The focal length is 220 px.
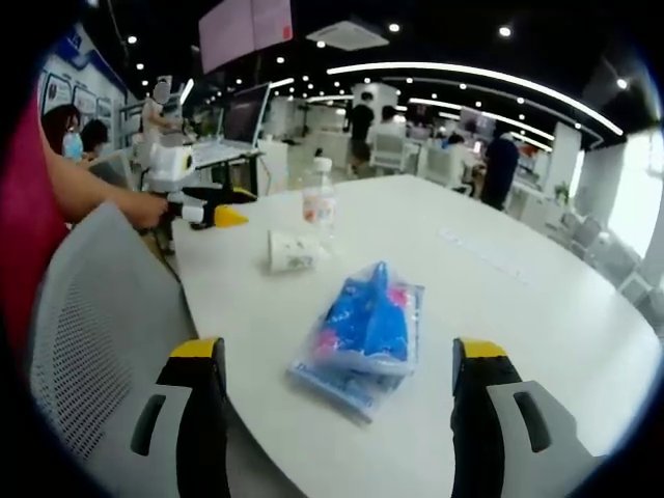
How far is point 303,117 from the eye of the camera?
465.2 cm

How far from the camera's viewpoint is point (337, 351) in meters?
0.201

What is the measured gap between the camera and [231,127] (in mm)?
742

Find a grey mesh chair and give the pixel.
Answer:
[88,342]

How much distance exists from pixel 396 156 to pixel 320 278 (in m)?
2.829

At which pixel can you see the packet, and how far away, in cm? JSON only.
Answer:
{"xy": [363, 330], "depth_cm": 21.1}

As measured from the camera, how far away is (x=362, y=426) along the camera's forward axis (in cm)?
16.5

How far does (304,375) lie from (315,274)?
0.637 feet

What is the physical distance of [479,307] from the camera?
319mm

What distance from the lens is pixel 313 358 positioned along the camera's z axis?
0.227m

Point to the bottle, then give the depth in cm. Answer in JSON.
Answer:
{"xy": [317, 202], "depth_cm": 37.9}

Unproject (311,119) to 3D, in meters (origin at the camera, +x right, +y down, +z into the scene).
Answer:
(-0.582, -3.035, 4.679)

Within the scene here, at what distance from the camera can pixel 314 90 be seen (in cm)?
455.1

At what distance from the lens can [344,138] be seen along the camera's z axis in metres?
4.358

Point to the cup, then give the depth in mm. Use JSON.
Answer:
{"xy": [293, 250], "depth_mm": 339}

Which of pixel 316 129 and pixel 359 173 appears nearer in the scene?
pixel 359 173

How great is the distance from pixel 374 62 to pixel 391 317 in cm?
527.8

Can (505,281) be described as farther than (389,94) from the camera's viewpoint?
No

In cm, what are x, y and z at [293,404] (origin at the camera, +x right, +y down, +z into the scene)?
(-4.5, 16.5, 18.3)

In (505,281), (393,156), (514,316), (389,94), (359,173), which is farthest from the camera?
(389,94)

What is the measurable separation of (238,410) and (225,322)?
129 millimetres
